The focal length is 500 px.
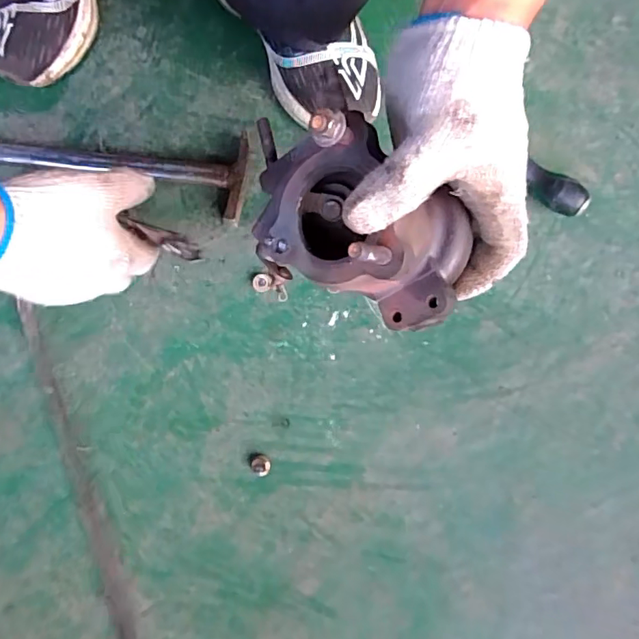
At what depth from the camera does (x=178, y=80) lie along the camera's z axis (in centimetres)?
53.1

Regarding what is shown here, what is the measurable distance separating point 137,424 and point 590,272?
46.1 cm

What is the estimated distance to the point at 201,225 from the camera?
0.507 meters

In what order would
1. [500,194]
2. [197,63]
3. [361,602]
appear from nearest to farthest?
[500,194]
[361,602]
[197,63]

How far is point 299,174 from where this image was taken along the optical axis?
30.6 cm

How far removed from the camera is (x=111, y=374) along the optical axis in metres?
0.477

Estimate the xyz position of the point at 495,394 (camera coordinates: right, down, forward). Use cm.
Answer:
(16.3, 6.7, 48.7)

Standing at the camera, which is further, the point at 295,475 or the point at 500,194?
the point at 295,475

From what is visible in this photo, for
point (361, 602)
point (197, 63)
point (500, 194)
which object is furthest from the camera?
point (197, 63)

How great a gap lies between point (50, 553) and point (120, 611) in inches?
3.10

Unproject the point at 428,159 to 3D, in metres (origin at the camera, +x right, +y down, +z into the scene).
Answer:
(0.054, -0.081, 0.247)

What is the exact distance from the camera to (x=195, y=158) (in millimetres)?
514

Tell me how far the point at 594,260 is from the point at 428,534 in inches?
12.11

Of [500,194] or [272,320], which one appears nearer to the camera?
[500,194]

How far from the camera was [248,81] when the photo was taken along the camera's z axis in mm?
532

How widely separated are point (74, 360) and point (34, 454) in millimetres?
86

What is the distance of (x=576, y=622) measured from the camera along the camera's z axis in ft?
1.507

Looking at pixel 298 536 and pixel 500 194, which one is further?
pixel 298 536

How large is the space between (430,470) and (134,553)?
268mm

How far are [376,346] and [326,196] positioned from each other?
0.671 feet

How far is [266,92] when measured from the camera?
1.750ft

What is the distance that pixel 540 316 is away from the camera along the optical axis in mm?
502

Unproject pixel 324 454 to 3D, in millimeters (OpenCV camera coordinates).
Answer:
(3, 119, 472)
